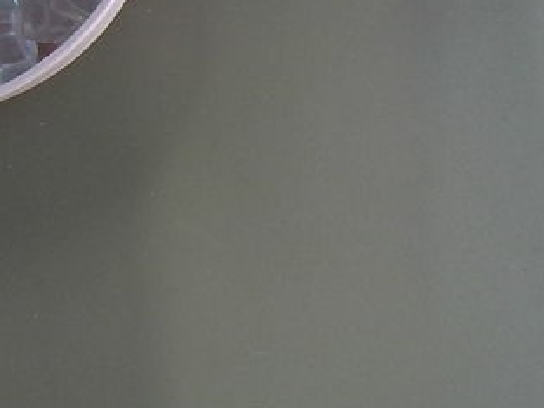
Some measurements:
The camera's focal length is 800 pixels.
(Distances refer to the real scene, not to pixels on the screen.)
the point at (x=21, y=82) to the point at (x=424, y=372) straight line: 215 mm
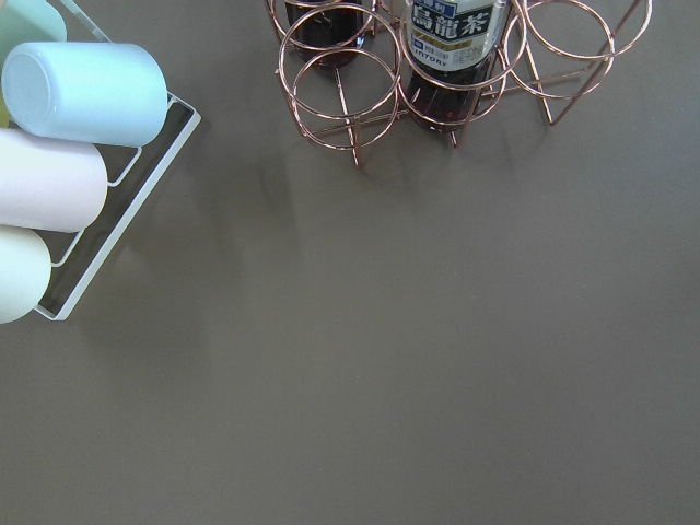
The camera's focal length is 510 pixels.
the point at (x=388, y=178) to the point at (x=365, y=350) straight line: 156 mm
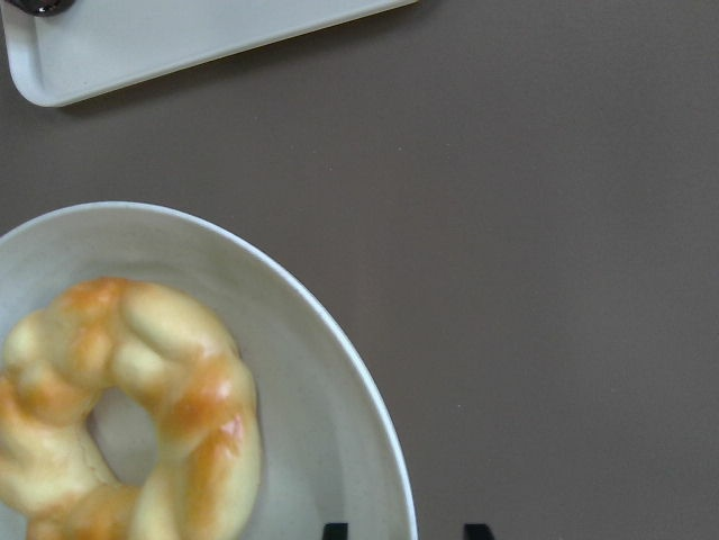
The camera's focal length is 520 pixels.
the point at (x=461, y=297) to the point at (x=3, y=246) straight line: 208 mm
